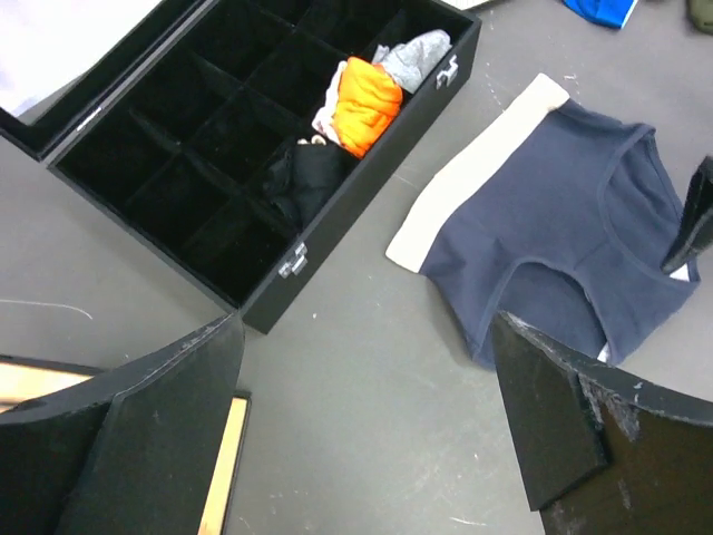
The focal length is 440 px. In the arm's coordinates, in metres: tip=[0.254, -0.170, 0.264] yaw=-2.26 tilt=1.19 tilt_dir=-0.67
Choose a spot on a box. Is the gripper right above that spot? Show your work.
Box: pixel (169, 134)
Going straight down, the gripper lands at: (388, 378)
Error right in the image ≈ -0.194 m
Error up in the image ≈ 0.216 m
Image right, in the arm's axes = (cos(yaw), sin(yaw)) = (cos(-2.26), sin(-2.26)) = (-0.636, -0.772)
Image up, in the arm's axes = (-sin(yaw), cos(yaw)) = (0.772, -0.636)
Move = error right · image right + error up · image up = -0.194 · (-0.636, -0.772) + 0.216 · (0.772, -0.636) = (0.290, 0.012) m
Target = tip + move = (0.254, -0.170) + (0.290, 0.012) = (0.544, -0.158) m
Length of the move = √(0.290² + 0.012²) = 0.290 m
Lined up (within 0.02 m)? 0.290 ≥ 0.02, so no
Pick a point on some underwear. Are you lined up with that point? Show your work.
Underwear: pixel (548, 223)
Going straight down, the gripper lands at: (388, 378)
Error right in the image ≈ 0.157 m
Error up in the image ≈ 0.143 m
Image right, in the arm's axes = (cos(yaw), sin(yaw)) = (cos(-2.26), sin(-2.26)) = (-0.636, -0.772)
Image up, in the arm's axes = (-sin(yaw), cos(yaw)) = (0.772, -0.636)
Move = error right · image right + error up · image up = 0.157 · (-0.636, -0.772) + 0.143 · (0.772, -0.636) = (0.011, -0.212) m
Target = tip + move = (0.254, -0.170) + (0.011, -0.212) = (0.265, -0.382) m
Length of the move = √(0.011² + (-0.212)²) = 0.212 m
Lined up (within 0.02 m)? 0.212 ≥ 0.02, so no
